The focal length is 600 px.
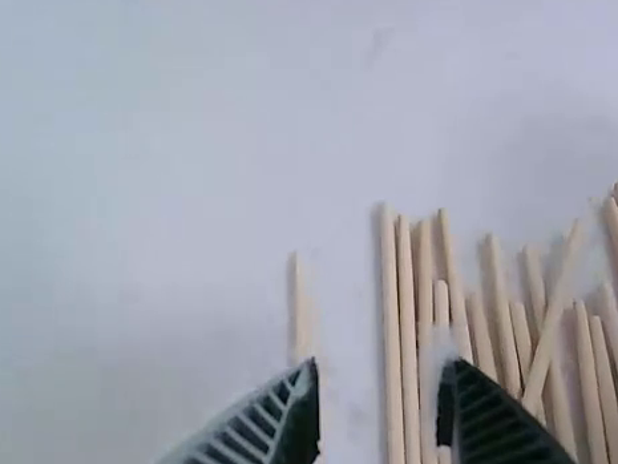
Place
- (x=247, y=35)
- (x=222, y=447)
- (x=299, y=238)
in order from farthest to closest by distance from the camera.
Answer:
(x=247, y=35), (x=299, y=238), (x=222, y=447)

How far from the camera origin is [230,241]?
0.826 feet

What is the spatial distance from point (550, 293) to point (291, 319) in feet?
0.33

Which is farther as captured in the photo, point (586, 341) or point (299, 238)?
point (299, 238)

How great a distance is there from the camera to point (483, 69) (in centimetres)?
27.1

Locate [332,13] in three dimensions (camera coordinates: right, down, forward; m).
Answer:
(0.012, -0.105, 0.296)

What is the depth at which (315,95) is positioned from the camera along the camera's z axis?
10.91 inches

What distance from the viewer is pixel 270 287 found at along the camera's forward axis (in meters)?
0.24

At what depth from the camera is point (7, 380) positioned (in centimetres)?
23.9

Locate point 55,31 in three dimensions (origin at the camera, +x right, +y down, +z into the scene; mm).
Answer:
(-124, -98, 312)

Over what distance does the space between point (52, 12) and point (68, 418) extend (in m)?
0.20

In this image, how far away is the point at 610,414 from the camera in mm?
200

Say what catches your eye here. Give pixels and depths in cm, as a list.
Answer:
- chopsticks [541,360]: 21.1 cm

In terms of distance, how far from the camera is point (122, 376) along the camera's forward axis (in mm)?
234

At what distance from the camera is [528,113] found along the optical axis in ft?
0.85

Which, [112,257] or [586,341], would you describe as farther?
[112,257]

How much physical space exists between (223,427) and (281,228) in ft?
0.50

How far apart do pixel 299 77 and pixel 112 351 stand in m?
0.14
